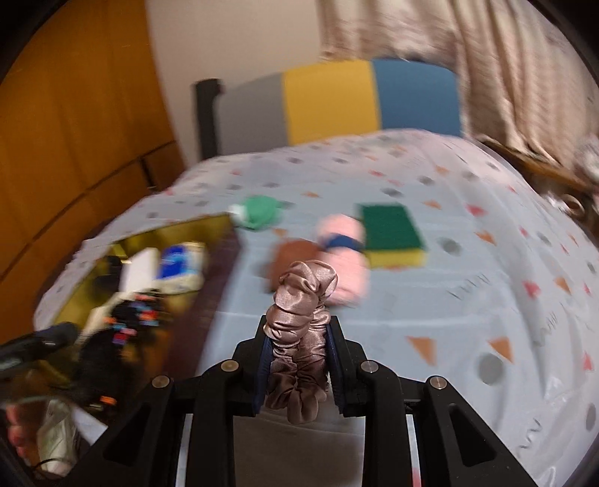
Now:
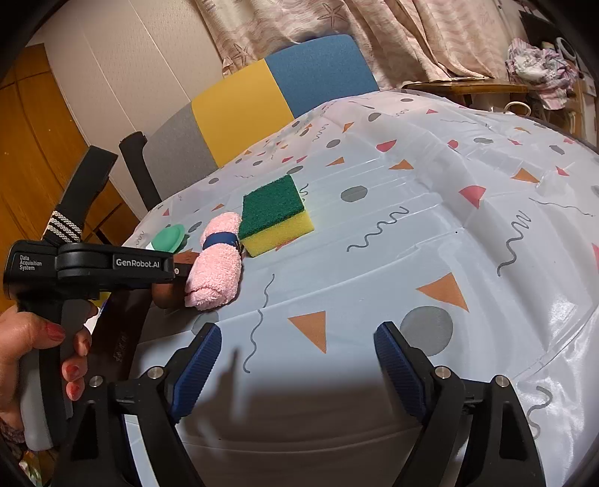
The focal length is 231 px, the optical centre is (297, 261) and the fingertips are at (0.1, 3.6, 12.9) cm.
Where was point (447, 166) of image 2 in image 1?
[520, 257]
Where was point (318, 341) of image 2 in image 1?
[430, 361]
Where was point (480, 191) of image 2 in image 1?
[535, 288]
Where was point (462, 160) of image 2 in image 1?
[529, 254]
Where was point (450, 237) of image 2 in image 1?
[510, 312]
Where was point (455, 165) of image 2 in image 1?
[525, 258]
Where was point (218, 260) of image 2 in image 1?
[357, 267]
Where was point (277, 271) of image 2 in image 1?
[395, 293]
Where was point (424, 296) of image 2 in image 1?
[490, 346]
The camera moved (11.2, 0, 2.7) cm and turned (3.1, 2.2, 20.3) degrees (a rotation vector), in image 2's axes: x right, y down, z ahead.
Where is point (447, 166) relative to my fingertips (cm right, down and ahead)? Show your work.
Same point in image 1: (520, 257)
Lens distortion: too large to triangulate
Estimated depth ≈ 17.5 cm
Right of the camera ≈ 14.5 cm
Down from the camera ≈ -9.1 cm
Offset = (right, down, depth) - fingertips = (14.5, -9.1, 17.5) - (0.1, 3.6, 12.9) = (14.4, -12.7, 4.6) cm
Would closing now pinch that exact spot? no
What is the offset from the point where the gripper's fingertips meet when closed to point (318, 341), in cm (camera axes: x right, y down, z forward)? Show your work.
Same point in image 1: (430, 361)
Lens distortion: too large to triangulate
Estimated depth ≈ 13.0 cm
Right of the camera ≈ 1.2 cm
Down from the camera ≈ 4.7 cm
Offset = (right, down, depth) - fingertips = (1.2, 4.7, 13.0) - (0.1, 3.6, 12.9) = (1.1, 1.1, 0.1) cm
Would closing now pinch that exact spot? maybe
